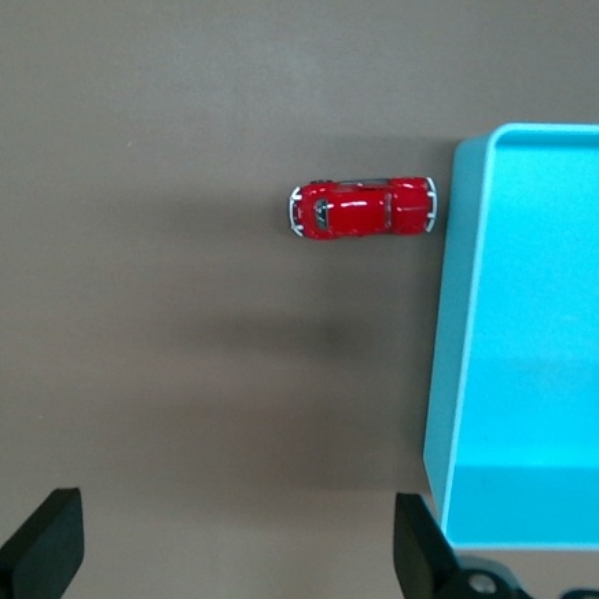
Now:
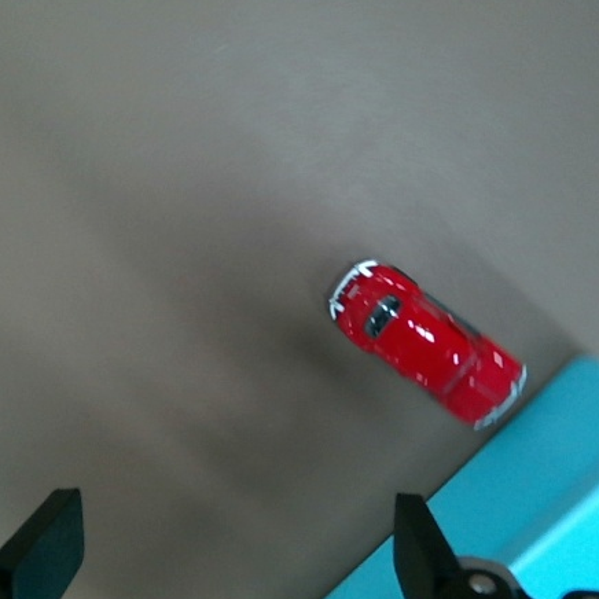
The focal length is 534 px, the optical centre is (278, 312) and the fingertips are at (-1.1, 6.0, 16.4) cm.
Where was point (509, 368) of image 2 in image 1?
[418, 185]
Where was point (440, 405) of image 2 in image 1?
[398, 234]
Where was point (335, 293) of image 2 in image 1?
[291, 221]
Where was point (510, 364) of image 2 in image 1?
[418, 182]
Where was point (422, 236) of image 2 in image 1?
[314, 152]
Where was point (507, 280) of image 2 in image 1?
[379, 137]
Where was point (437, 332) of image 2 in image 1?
[361, 198]
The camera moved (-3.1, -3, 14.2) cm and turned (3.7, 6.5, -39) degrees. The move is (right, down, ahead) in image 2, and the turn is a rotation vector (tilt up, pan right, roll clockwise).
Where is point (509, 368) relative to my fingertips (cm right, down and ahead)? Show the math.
In image 1: (418, 185)
Lens distortion: small
With the camera's turn undone = (418, 185) rotated by (-3.7, -6.5, 39) degrees = (394, 314)
Parallax in x = 394 − 509 = -115 px
Pixels from centre = 394 − 278 = 116 px
Depth = (focal length × move right − pixels from centre × move ahead) ÷ parallax = (534 × (-3.1) − 116 × 14.2) ÷ (-115) = (-1655.4 − 1647.2) ÷ (-115) = -3302.6 ÷ (-115) = 28.7 cm
Right of the camera = (x − centre x) × depth ÷ focal length = (509 − 278) × 28.7 ÷ 534 = 12.4 cm
Down from the camera = (y − centre y) × depth ÷ focal length = (368 − 312) × 28.7 ÷ 534 = 3.0 cm
From the fingertips = (right, down, depth) − fingertips = (12.4, 3.0, 28.7) − (-1.1, 6.0, 16.4) = (13.5, -3.0, 12.3) cm
Would the fingertips close on that exact spot? no
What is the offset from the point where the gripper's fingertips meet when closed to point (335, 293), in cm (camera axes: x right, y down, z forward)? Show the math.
In image 1: (291, 221)
Lens distortion: small
With the camera's turn undone = (291, 221) rotated by (-3.7, -6.5, 39) degrees = (278, 262)
Parallax in x = 278 − 335 = -57 px
Pixels from centre = 278 − 278 = 0 px
Depth = (focal length × move right − pixels from centre × move ahead) ÷ parallax = (534 × (-3.1) − 0 × 14.2) ÷ (-57) = (-1655.4 − 0) ÷ (-57) = -1655.4 ÷ (-57) = 29.0 cm
Right of the camera = (x − centre x) × depth ÷ focal length = (335 − 278) × 29.0 ÷ 534 = 3.1 cm
Down from the camera = (y − centre y) × depth ÷ focal length = (293 − 312) × 29.0 ÷ 534 = -1.0 cm
From the fingertips = (right, down, depth) − fingertips = (3.1, -1.0, 29.0) − (-1.1, 6.0, 16.4) = (4.2, -7.0, 12.6) cm
Would the fingertips close on that exact spot? no
